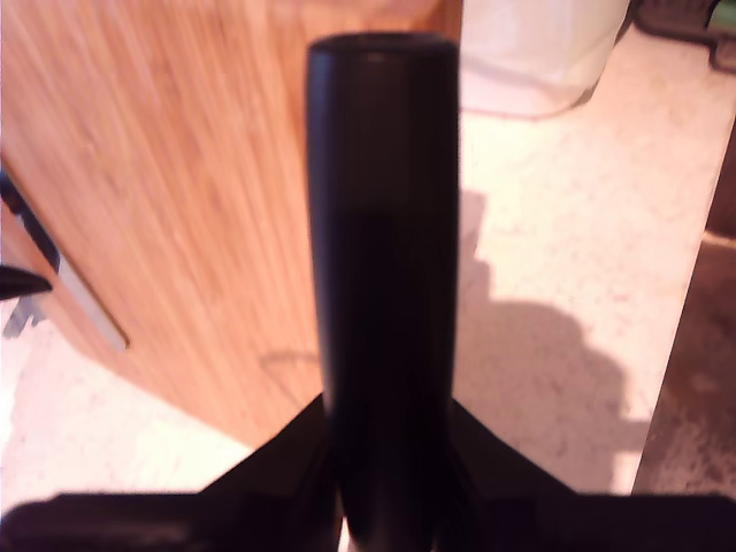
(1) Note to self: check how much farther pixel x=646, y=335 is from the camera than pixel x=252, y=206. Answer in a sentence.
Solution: Measured from the camera, pixel x=646, y=335 sits behind pixel x=252, y=206 by 171 millimeters.
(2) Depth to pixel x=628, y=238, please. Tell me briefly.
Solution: The distance from the camera to pixel x=628, y=238 is 350 millimeters.
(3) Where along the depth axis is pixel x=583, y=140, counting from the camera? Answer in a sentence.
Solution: As far as I can tell, pixel x=583, y=140 is 391 millimeters from the camera.
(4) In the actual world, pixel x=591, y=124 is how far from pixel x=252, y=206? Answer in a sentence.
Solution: The direct distance between pixel x=591, y=124 and pixel x=252, y=206 works out to 330 millimeters.
